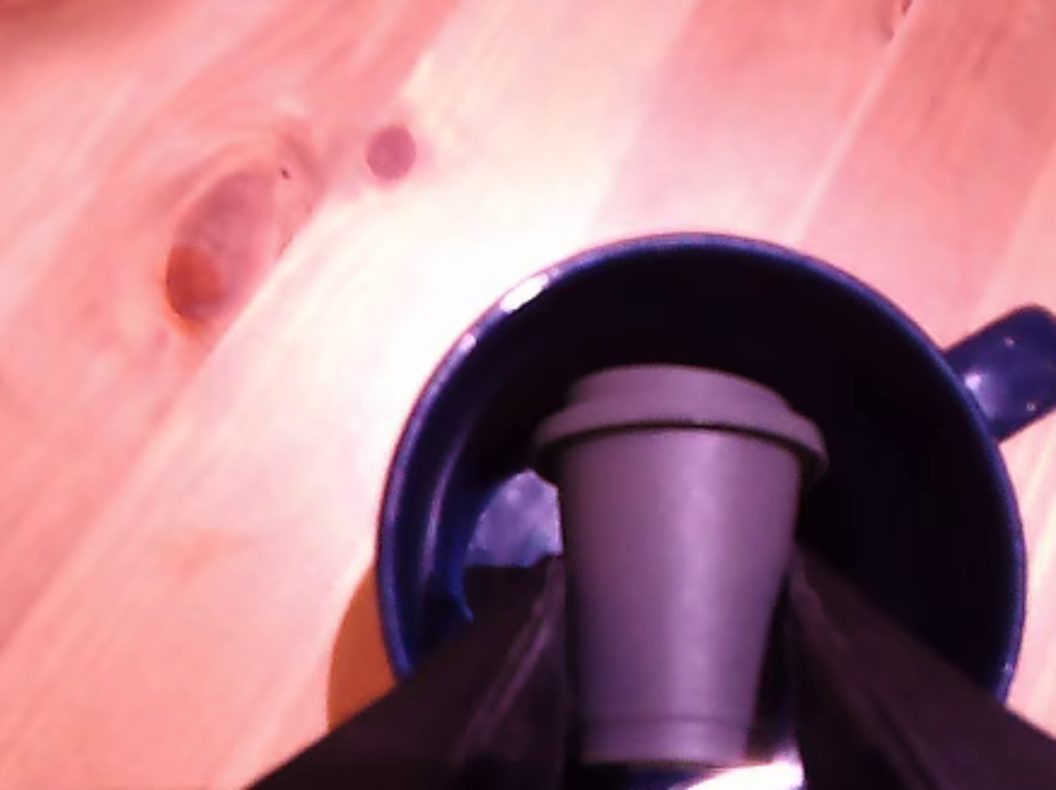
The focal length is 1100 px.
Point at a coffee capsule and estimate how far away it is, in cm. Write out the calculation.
Position in the image: (675, 566)
Edge pixels: (679, 366), (679, 769)
Apparent size = 769 - 366 = 403 px
Real size ≈ 4.2 cm
Depth = focal length · real size / apparent size = 1100 · 4.2 / 403 = 11.5 cm
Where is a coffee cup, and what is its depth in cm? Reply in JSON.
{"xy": [431, 484], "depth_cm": 14.1}
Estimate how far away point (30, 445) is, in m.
0.214
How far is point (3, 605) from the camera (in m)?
0.205
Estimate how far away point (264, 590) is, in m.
0.213
